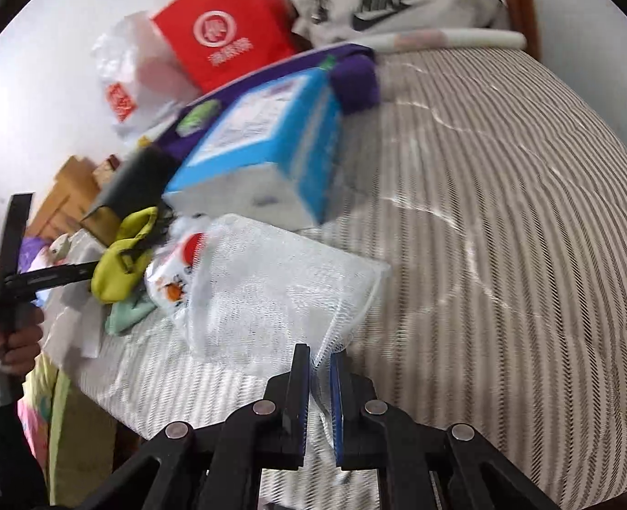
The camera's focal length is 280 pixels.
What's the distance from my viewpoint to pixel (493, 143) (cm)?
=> 16.7 centimetres
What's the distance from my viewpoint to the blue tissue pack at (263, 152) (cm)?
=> 13.7 centimetres
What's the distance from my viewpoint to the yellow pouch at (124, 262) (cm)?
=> 17.4 centimetres
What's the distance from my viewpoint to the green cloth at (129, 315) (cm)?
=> 19.1 centimetres
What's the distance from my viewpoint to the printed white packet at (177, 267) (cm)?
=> 16.2 centimetres
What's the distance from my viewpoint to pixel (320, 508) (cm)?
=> 8.3 centimetres
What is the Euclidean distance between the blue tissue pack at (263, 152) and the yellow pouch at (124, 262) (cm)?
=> 13.2 centimetres
